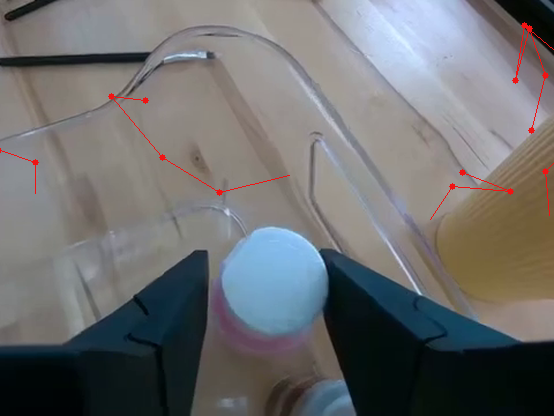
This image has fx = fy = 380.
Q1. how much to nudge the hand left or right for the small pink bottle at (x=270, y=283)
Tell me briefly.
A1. Should be 0.3 cm to the left.

